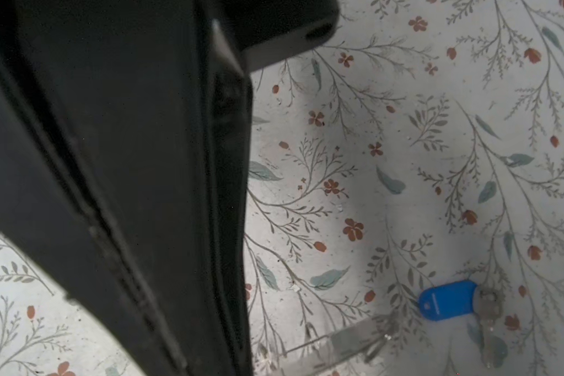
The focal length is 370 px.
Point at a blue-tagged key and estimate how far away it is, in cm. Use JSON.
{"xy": [446, 301], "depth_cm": 26.9}
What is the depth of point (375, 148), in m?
0.30
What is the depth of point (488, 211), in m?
0.29
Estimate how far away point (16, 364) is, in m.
0.25
